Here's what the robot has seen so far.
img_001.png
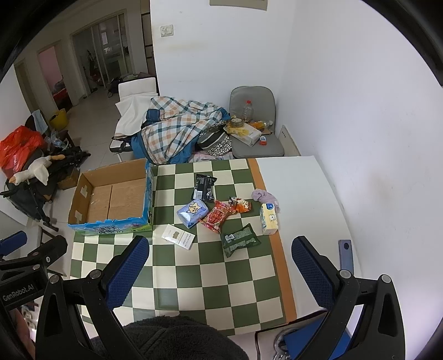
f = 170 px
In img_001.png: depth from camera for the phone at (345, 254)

0.530 m

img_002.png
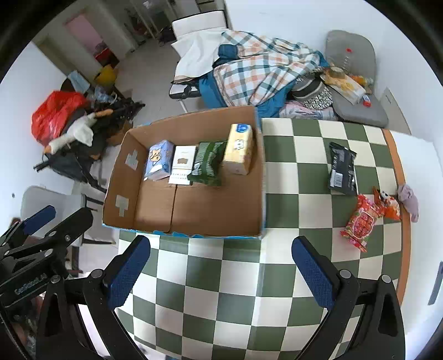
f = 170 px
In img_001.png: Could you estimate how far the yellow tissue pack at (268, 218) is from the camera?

0.572 m

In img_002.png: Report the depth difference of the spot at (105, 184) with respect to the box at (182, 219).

1.134 m

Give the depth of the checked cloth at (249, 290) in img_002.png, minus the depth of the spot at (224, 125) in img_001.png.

-1.010 m

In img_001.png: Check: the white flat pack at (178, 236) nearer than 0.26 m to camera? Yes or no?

no

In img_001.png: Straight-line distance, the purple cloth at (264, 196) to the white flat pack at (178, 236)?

0.353 m

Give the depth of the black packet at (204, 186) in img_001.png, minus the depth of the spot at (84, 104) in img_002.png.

-0.593 m

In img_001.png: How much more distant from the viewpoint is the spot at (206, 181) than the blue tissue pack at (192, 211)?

0.094 m

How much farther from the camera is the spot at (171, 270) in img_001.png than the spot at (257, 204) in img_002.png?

0.148 m

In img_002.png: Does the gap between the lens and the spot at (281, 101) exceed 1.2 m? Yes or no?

no

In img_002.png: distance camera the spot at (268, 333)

0.257 m

